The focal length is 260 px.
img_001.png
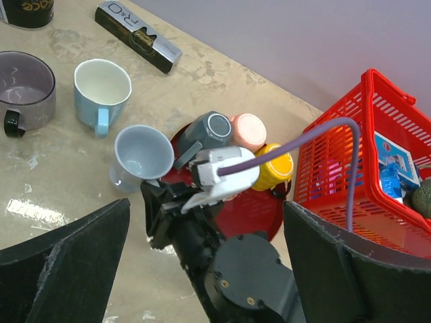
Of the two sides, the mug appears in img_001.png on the left.
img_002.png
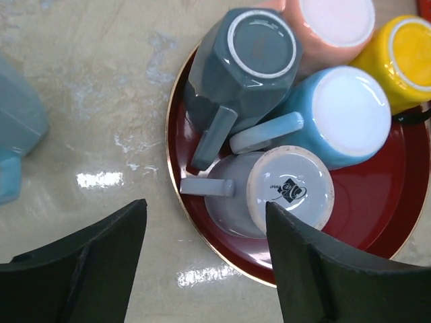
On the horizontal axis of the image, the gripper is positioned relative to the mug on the left.
